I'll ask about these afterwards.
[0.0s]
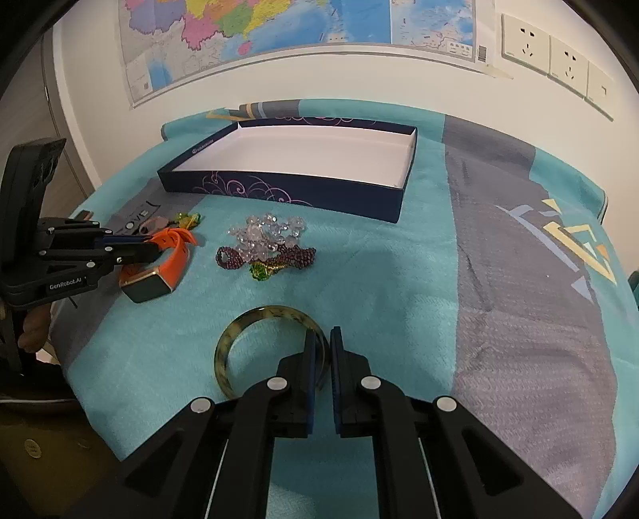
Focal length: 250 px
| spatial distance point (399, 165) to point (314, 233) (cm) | 14.9 |
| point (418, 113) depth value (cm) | 30.7 |
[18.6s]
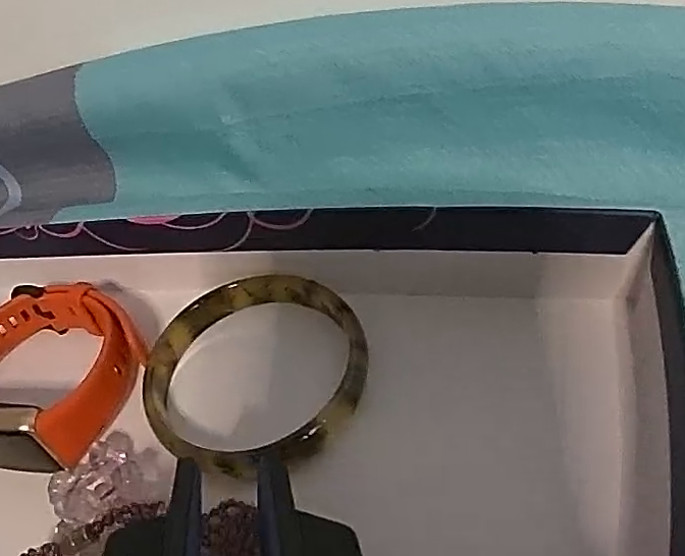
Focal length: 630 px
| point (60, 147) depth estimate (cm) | 26.3 |
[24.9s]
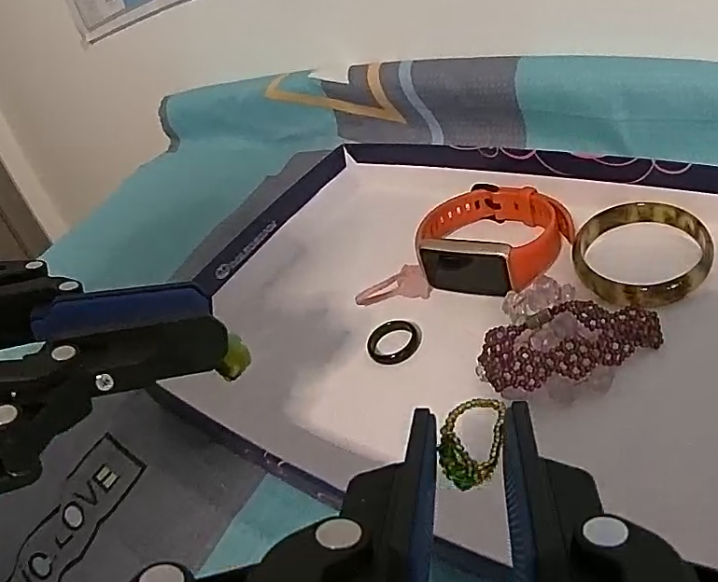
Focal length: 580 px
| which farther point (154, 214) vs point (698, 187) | point (154, 214) |
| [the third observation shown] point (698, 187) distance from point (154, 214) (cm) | 40.4 |
